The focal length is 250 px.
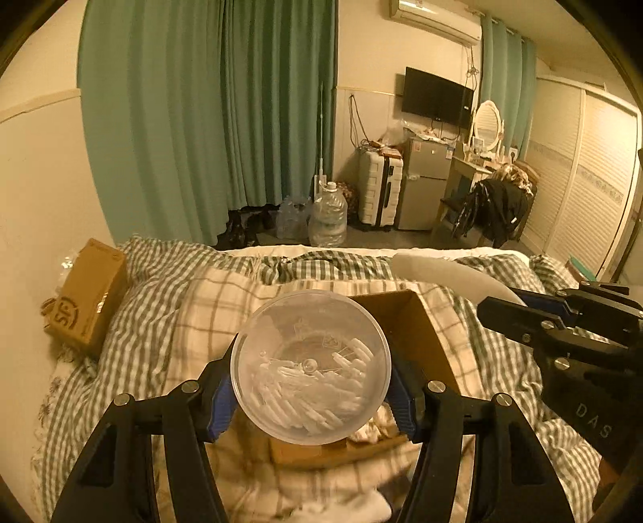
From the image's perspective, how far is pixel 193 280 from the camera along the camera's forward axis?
1.310ft

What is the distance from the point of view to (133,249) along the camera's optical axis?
51.7 centimetres

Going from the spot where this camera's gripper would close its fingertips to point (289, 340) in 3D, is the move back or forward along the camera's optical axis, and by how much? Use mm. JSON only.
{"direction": "back", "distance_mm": 25}

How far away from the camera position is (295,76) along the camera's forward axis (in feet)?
5.08

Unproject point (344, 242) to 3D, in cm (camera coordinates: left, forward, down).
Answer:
(-24.4, 184.4, -24.8)

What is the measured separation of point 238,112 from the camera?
1.70m

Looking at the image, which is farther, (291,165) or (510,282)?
(291,165)

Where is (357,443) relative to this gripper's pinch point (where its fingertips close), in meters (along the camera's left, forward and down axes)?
(-0.059, 0.138, 0.186)

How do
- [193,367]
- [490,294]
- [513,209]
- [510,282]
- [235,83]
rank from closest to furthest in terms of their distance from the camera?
[490,294], [193,367], [510,282], [513,209], [235,83]

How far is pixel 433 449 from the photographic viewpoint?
0.05 m

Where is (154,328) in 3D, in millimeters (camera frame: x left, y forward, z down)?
(253, 334, 85)

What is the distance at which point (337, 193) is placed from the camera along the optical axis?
1609 millimetres

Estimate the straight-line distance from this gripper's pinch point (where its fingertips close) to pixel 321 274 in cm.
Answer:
34.0

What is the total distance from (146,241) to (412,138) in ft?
5.94

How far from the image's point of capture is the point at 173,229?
105.8 cm

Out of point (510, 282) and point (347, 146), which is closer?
point (510, 282)

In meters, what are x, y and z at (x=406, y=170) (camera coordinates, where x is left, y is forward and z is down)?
(-0.730, 1.697, -0.809)

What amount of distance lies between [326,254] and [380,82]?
6.444 ft

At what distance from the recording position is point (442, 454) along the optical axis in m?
0.05

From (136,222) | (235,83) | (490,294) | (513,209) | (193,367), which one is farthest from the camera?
(235,83)

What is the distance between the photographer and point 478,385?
1.020ft

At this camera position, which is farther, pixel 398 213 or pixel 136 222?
pixel 398 213

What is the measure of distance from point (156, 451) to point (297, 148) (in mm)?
2214

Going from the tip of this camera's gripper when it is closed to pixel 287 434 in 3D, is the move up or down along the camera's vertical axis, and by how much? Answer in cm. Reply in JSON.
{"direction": "down", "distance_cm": 2.7}

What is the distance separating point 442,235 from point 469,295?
178.5 cm

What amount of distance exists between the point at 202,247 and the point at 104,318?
0.29 meters

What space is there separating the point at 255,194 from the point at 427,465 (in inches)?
92.87
